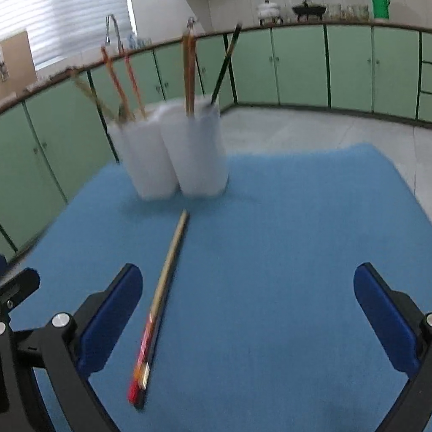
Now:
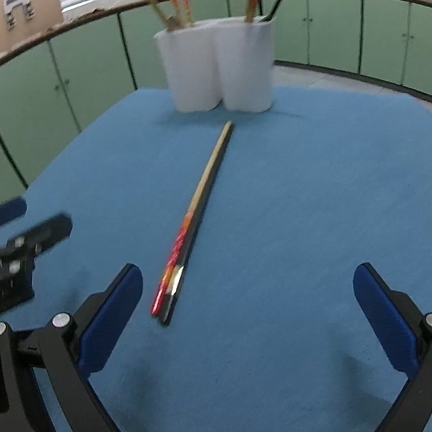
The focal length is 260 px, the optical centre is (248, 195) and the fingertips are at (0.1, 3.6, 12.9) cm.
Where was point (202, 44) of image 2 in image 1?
[151, 137]
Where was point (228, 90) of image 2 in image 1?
[182, 178]
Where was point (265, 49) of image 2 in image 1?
[209, 138]
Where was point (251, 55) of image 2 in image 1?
[197, 146]
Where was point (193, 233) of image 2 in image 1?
[155, 335]
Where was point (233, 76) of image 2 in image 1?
[184, 166]
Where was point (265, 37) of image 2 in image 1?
[207, 128]
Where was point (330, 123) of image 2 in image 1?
[282, 202]
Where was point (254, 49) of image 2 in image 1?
[199, 141]
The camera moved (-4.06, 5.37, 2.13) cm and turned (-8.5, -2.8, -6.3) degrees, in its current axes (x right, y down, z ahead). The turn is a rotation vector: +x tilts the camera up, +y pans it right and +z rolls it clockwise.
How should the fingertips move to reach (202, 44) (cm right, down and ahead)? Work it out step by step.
In image 1: (151, 137)
Lens distortion: too large to triangulate
Depth ≈ 26.9 cm
Right of the camera ≈ -5.5 cm
Down from the camera ≈ -18.1 cm
From the fingertips = (right, down, depth) − fingertips = (-5.5, -18.1, 26.9) − (0.1, 3.6, 12.9) = (-5.6, -21.7, 14.0) cm
Is that point where the fingertips would close? no
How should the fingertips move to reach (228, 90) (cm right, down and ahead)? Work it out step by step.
In image 1: (182, 178)
Lens distortion: too large to triangulate
Depth ≈ 31.5 cm
Right of the camera ≈ -2.6 cm
Down from the camera ≈ -13.6 cm
From the fingertips = (right, down, depth) − fingertips = (-2.6, -13.6, 31.5) − (0.1, 3.6, 12.9) = (-2.7, -17.2, 18.6) cm
Is that point where the fingertips would close? no
